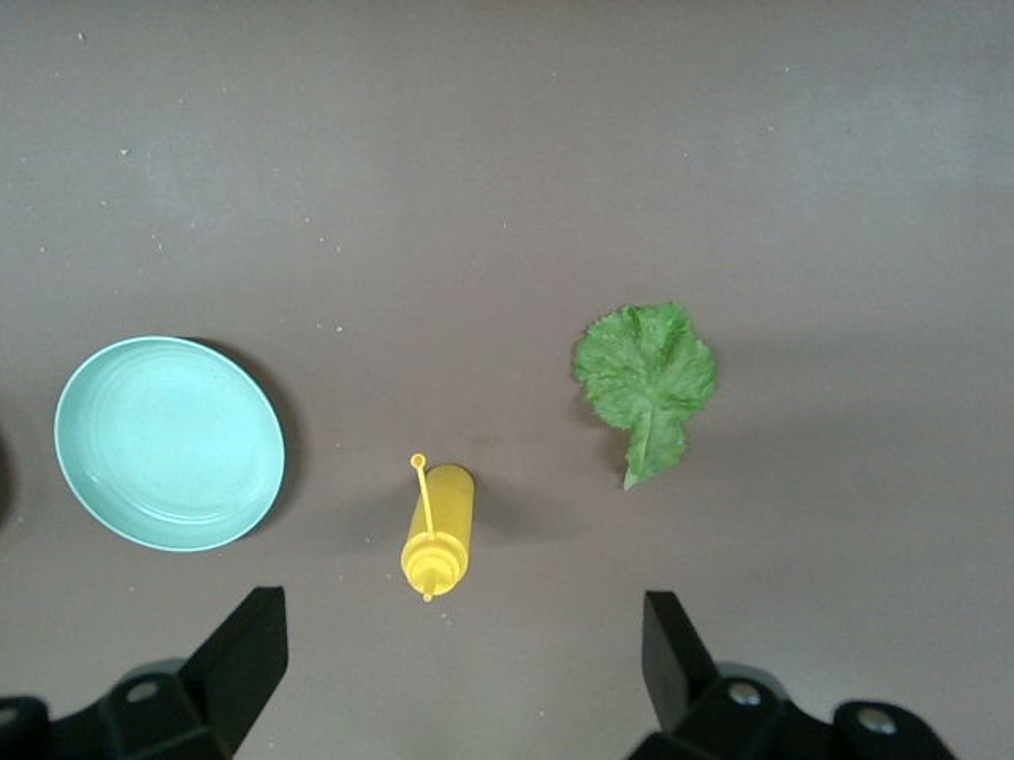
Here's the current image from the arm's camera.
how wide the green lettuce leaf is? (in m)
0.114 meters
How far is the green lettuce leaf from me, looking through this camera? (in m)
0.539 meters
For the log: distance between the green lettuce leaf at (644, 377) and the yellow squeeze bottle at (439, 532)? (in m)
0.226 meters
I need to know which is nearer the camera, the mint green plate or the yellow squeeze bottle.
the yellow squeeze bottle
